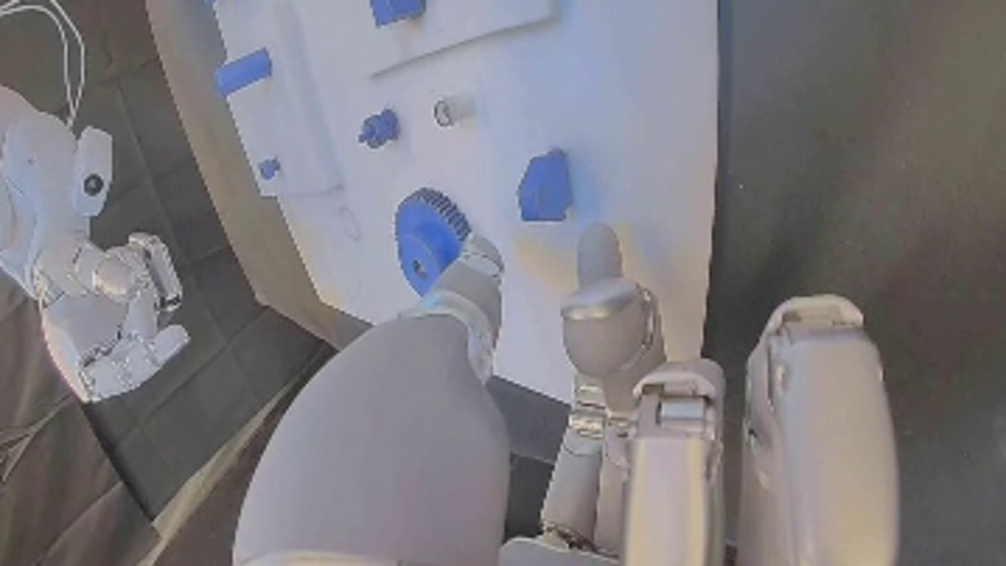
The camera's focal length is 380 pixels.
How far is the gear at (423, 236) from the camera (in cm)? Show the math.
True size ≈ 4.4 cm
Edge pixels: (401, 264), (453, 201)
Apparent size = sqrt((453 - 401)^2 + (264 - 201)^2) = 82 px
Depth = focal length * true size / apparent size = 380 * 4.4 / 82 = 20.4 cm
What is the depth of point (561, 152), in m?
0.14
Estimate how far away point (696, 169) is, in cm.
11.4
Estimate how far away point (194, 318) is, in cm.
90.2
